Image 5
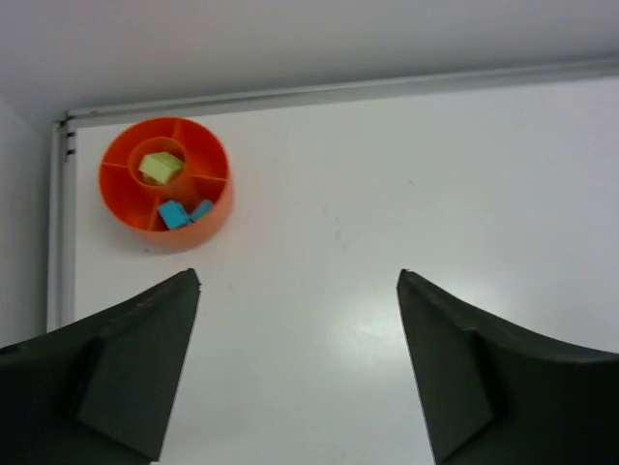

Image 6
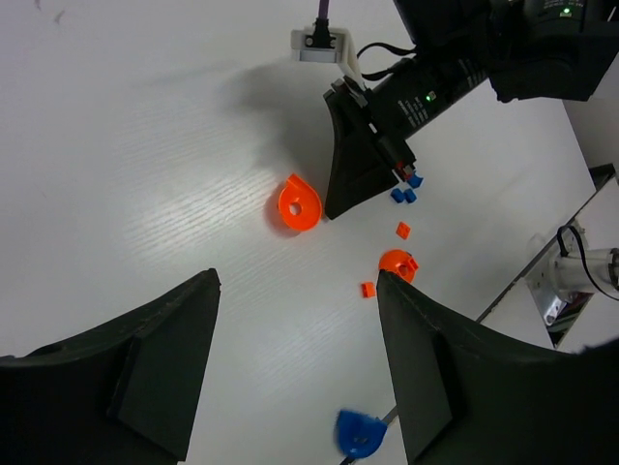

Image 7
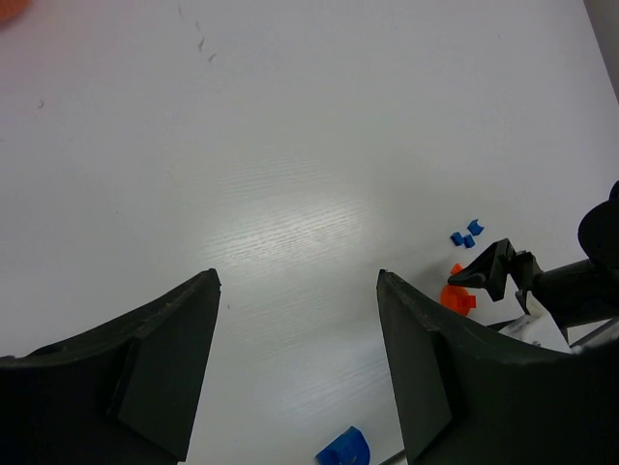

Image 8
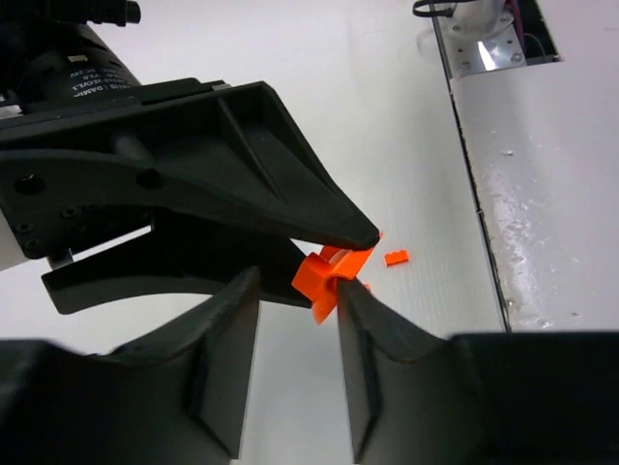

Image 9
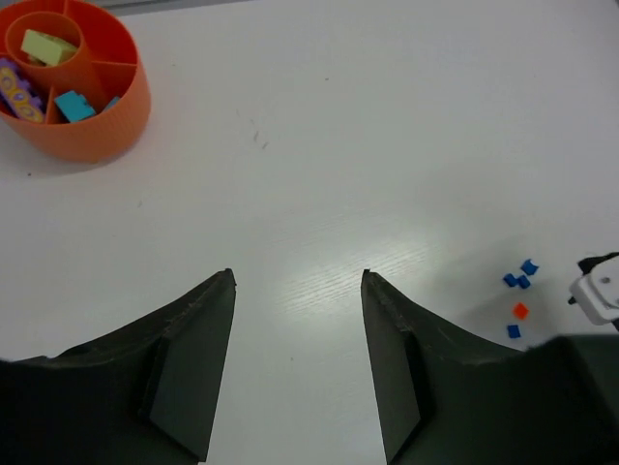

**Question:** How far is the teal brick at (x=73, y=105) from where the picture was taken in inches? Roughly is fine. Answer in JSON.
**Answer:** {"estimate_in": 14}

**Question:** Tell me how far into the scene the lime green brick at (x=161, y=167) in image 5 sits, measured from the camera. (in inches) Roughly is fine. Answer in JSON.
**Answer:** {"estimate_in": 16}

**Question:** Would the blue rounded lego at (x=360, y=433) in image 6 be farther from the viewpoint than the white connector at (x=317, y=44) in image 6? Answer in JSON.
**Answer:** {"estimate": true}

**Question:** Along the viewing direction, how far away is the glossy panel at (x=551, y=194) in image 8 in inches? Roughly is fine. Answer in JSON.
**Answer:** {"estimate_in": 15}

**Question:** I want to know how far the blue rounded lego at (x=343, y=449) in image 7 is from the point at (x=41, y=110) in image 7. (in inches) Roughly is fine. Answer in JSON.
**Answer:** {"estimate_in": 17}

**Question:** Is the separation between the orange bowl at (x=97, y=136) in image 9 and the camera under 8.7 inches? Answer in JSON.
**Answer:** {"estimate": false}

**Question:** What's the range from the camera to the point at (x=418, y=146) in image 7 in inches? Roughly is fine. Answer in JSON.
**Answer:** {"estimate_in": 19}

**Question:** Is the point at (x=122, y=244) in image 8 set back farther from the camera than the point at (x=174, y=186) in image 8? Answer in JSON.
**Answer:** {"estimate": true}

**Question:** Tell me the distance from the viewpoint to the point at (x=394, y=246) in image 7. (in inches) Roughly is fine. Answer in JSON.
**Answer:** {"estimate_in": 18}

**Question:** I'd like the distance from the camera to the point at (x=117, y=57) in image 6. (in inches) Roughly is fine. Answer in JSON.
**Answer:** {"estimate_in": 12}

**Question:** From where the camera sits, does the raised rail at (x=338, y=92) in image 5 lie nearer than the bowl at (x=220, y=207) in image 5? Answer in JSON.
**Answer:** {"estimate": false}

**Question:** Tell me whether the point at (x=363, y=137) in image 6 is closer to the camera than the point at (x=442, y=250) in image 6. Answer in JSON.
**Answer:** {"estimate": true}

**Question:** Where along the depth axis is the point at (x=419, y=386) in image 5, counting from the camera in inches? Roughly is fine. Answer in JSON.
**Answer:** {"estimate_in": 5}

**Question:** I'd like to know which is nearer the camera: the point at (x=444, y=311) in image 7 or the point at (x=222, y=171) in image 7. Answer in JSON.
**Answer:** {"estimate": "point at (x=444, y=311) in image 7"}

